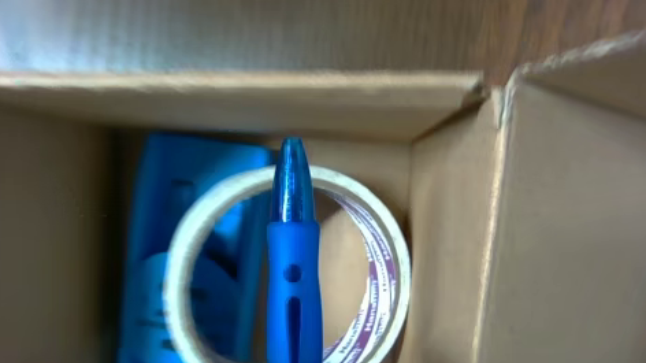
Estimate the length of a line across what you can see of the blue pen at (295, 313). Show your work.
True size ≈ 1.1 cm
Edge pixels: (267, 313), (320, 313)
Apparent size = 320 - 267 = 53 px
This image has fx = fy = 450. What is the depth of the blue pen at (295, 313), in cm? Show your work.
Depth = focal length * true size / apparent size = 450 * 1.1 / 53 = 9.3 cm
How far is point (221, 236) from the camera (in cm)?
17.9
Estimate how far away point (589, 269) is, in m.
0.119
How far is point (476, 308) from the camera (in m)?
0.097
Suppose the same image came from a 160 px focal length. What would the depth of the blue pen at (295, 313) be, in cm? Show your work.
Depth = focal length * true size / apparent size = 160 * 1.1 / 53 = 3.3 cm
